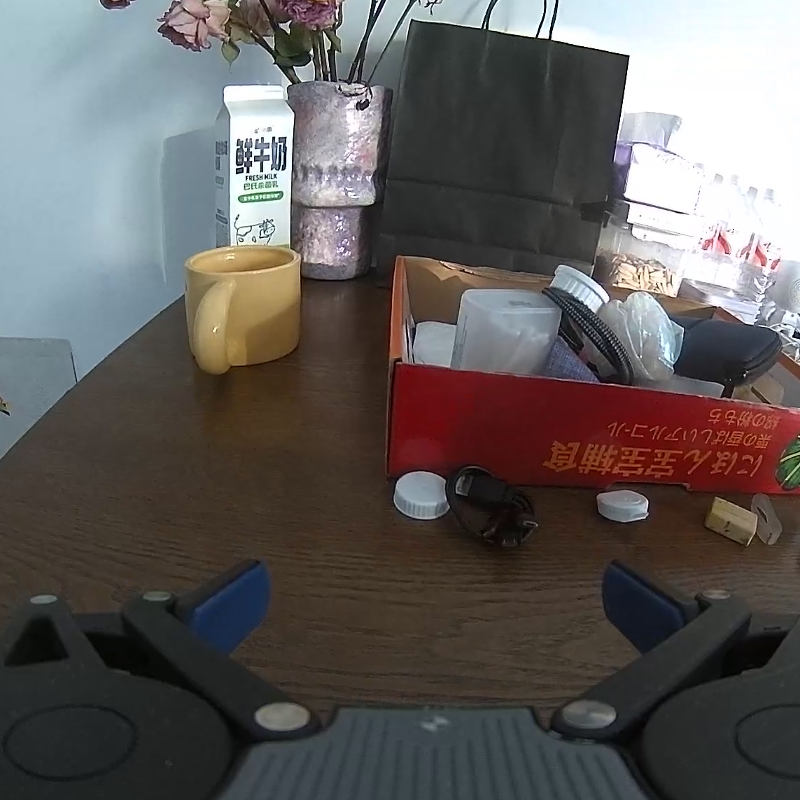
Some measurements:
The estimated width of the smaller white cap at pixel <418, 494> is 2.6cm.
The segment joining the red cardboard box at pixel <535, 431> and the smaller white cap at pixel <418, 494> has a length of 7.0cm.
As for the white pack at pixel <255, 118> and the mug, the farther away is the white pack.
